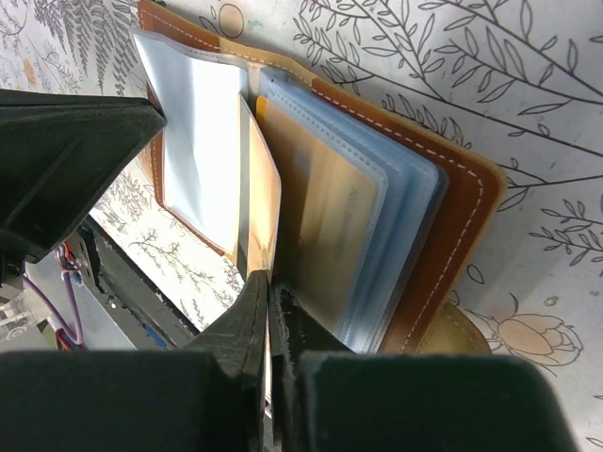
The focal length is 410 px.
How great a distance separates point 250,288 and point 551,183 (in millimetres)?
81

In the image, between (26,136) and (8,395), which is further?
(26,136)

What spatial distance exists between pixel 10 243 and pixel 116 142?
2.43 inches

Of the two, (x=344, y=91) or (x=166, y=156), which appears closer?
(x=344, y=91)

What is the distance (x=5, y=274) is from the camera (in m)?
0.160

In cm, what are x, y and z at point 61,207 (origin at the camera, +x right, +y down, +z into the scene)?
(-10.7, -0.8, 17.3)

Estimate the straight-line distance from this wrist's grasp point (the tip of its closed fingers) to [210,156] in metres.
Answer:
0.058

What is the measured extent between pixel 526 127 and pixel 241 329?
7.7cm

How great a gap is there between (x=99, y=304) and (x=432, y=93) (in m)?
0.430

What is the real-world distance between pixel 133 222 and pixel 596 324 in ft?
0.840

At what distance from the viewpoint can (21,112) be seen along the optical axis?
146 mm

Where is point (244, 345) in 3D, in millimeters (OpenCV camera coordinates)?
(-11, 24, 80)

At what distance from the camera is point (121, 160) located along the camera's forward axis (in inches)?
6.96

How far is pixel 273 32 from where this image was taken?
0.128 metres

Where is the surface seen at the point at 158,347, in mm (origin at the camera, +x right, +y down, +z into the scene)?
(-122, 104, 337)

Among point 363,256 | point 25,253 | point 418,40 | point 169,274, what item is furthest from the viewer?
point 169,274

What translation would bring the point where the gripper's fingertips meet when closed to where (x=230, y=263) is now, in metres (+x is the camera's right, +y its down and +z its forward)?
(-0.025, -0.001, 0.057)

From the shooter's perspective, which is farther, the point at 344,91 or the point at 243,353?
the point at 344,91

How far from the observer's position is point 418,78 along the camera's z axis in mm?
104

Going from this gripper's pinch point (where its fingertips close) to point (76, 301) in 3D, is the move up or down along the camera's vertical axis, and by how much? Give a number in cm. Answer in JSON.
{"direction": "down", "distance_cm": 7.9}

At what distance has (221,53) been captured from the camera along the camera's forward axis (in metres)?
0.142

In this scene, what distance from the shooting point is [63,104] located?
0.521ft

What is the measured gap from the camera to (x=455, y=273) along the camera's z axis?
0.113 meters

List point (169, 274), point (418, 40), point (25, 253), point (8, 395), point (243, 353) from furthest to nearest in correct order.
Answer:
point (169, 274), point (25, 253), point (418, 40), point (243, 353), point (8, 395)

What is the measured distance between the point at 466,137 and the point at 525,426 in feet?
0.275

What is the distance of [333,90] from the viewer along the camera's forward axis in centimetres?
11.8

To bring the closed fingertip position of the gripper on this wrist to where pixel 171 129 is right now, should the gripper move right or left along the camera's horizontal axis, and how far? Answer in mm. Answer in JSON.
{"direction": "left", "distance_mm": 46}
